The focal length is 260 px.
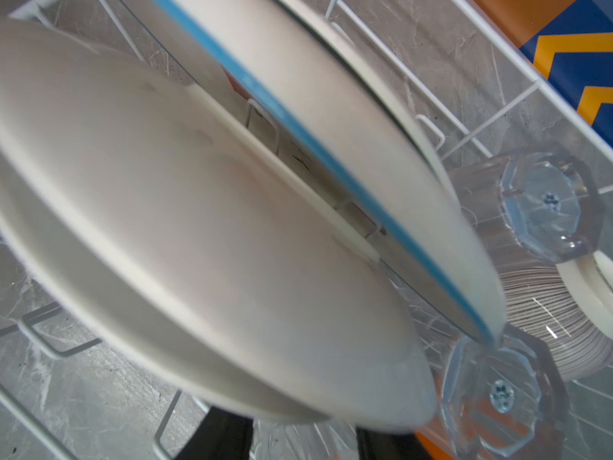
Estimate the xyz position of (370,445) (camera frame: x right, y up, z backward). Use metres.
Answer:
(0.016, -0.049, -0.065)

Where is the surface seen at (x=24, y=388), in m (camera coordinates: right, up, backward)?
(-0.198, -0.104, -0.181)

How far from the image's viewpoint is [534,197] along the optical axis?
146 millimetres

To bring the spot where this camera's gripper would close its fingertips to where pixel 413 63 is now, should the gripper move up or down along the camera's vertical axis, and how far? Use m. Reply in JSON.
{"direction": "up", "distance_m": 0.221}

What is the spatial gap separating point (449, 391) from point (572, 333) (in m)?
0.13

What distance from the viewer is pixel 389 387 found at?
0.199 ft

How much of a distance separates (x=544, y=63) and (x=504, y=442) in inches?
16.69

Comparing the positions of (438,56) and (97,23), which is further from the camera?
(438,56)

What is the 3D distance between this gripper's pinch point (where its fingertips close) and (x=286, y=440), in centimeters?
15.7

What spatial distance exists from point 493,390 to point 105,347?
0.816 feet

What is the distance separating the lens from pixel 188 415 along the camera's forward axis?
198 millimetres

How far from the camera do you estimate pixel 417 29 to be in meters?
0.29

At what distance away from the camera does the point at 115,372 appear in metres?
0.19

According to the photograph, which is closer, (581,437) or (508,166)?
(508,166)

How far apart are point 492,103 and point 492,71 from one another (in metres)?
0.04

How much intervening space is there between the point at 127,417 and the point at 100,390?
1.07 inches

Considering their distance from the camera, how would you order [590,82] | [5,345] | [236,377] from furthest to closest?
1. [590,82]
2. [5,345]
3. [236,377]

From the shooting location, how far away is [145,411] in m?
0.19

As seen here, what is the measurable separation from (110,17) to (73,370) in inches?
10.95

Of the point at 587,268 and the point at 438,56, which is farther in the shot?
the point at 438,56

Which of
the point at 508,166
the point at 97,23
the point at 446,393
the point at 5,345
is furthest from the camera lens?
the point at 97,23

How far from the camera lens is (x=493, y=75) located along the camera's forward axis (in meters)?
0.30

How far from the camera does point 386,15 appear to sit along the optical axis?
0.929ft

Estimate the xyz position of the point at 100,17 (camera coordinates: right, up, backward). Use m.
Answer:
(-0.185, 0.179, -0.224)

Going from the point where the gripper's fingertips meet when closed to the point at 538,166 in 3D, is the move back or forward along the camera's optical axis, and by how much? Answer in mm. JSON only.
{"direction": "forward", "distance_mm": 53}

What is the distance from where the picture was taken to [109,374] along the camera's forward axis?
0.629 ft

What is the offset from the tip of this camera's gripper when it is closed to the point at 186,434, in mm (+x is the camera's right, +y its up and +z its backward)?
(-88, -95, -100)
